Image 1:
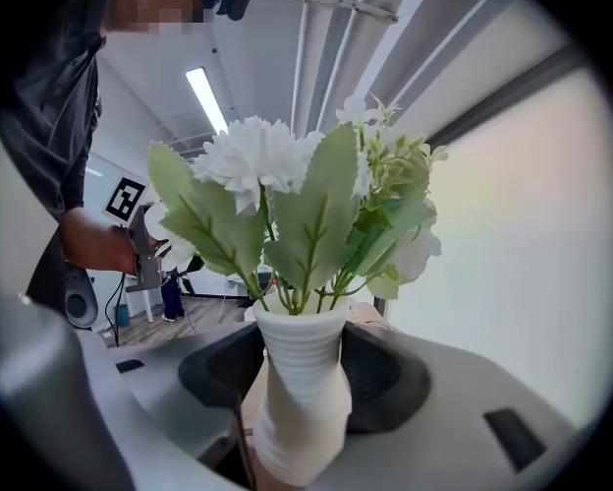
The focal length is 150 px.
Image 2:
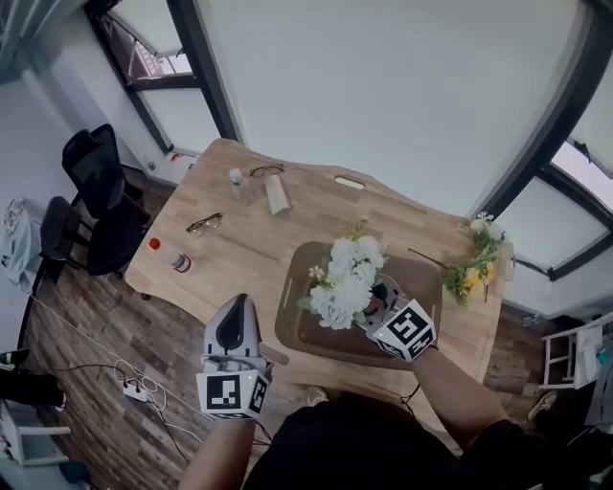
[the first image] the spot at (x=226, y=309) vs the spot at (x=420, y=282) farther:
the spot at (x=226, y=309)
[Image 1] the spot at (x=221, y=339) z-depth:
60 millimetres
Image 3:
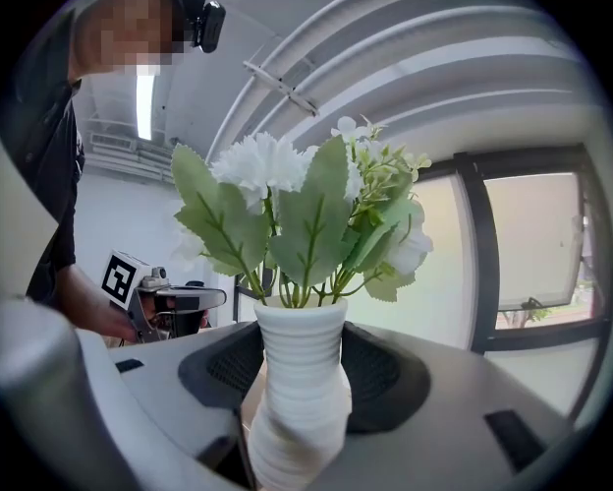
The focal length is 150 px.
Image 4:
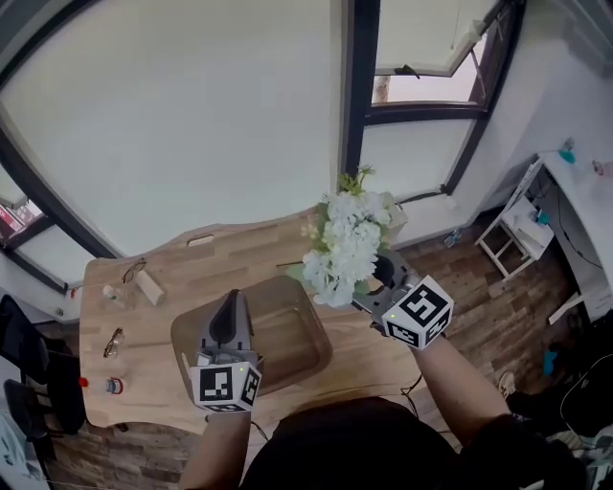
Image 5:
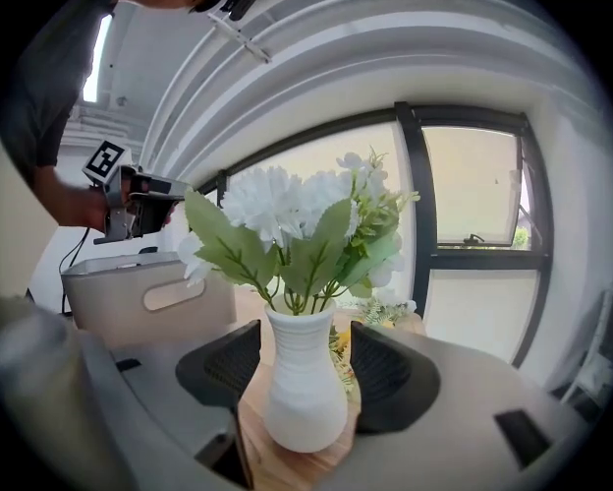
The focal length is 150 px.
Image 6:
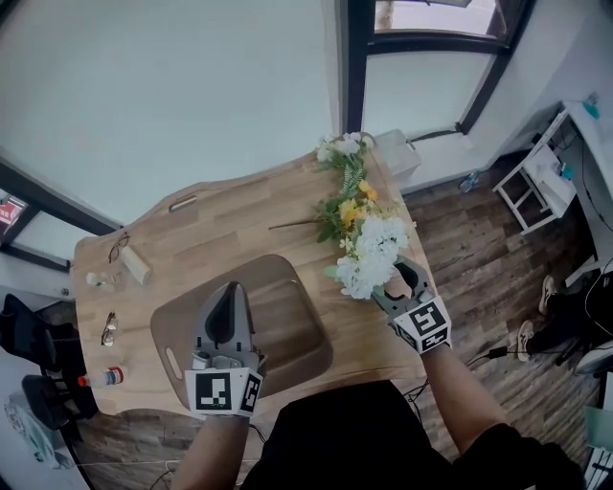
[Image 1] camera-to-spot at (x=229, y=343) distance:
59 millimetres
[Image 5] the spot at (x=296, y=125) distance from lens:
833 millimetres
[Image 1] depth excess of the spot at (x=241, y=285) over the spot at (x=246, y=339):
2647 millimetres
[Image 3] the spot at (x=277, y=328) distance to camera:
70 millimetres
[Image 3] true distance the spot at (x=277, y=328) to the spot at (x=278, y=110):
917 millimetres
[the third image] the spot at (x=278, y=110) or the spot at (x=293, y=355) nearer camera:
the spot at (x=293, y=355)
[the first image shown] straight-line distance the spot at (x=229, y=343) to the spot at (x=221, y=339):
5 millimetres
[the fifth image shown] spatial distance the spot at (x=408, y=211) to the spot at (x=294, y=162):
826 millimetres
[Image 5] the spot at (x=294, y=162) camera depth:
1013 millimetres
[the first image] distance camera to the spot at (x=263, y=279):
1716 millimetres
